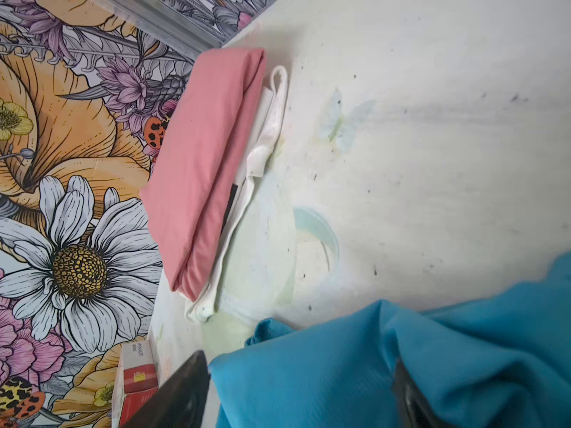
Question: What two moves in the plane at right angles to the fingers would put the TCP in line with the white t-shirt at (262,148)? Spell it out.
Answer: Left by four centimetres / up by five centimetres

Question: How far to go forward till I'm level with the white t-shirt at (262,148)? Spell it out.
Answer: Sixteen centimetres

